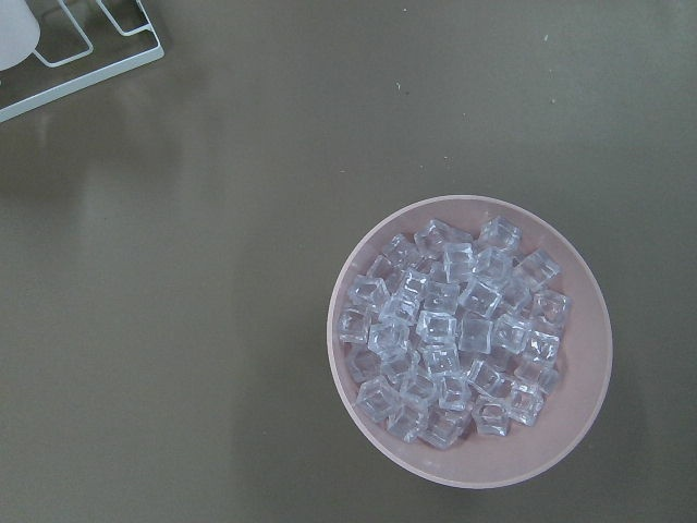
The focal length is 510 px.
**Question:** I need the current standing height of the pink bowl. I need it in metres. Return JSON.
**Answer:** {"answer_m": 0.095}

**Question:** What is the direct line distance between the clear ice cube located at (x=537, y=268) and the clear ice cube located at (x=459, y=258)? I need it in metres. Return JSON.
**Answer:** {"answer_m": 0.059}

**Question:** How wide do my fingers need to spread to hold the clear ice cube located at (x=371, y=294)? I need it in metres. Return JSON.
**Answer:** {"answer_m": 0.029}

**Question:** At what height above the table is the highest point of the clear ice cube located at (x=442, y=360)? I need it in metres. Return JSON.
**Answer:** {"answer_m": 0.060}

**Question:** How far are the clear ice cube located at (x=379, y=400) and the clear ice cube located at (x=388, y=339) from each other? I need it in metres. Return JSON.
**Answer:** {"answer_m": 0.045}

